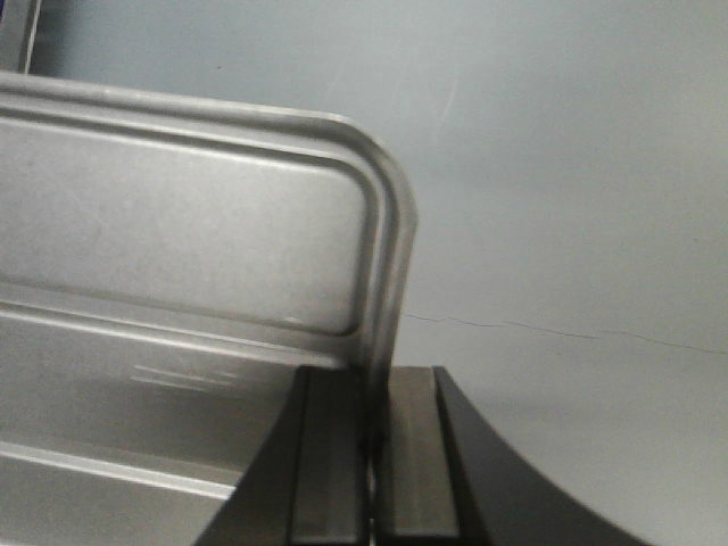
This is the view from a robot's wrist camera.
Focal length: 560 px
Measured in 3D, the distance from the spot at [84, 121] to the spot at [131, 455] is 7.9 cm.
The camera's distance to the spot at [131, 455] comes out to 13.7 cm.
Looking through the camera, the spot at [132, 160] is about 11.7 cm away.
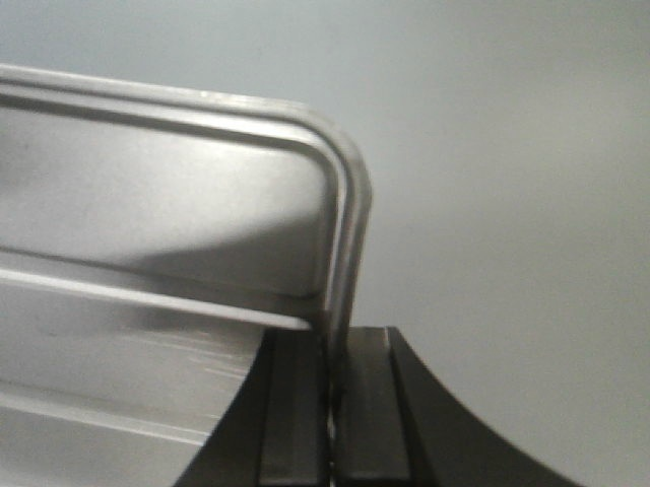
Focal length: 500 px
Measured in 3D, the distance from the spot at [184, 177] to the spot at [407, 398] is 7.2 cm.
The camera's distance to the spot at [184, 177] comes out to 12.0 cm.
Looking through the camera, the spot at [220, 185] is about 11.8 cm away.
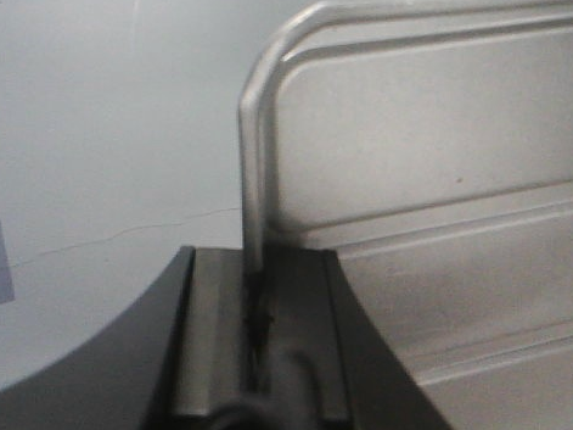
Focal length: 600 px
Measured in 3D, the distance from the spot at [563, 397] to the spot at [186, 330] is 13.9 cm.
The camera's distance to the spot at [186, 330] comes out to 9.1 cm.
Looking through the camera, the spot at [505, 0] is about 12.7 cm away.
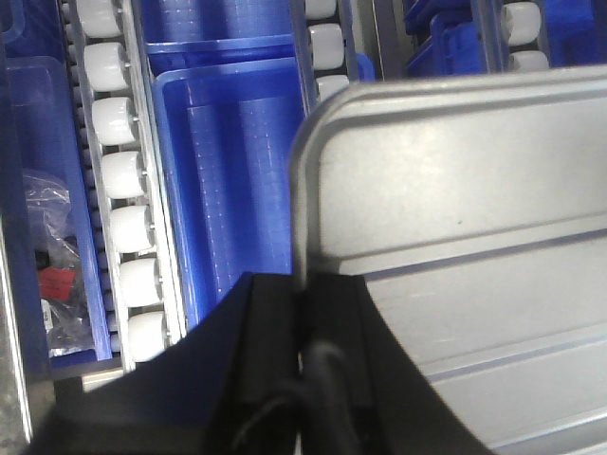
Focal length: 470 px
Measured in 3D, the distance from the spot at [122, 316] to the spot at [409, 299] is 20.3 cm.
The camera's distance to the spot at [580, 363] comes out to 17.4 cm.
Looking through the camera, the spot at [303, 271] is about 11.9 cm away.
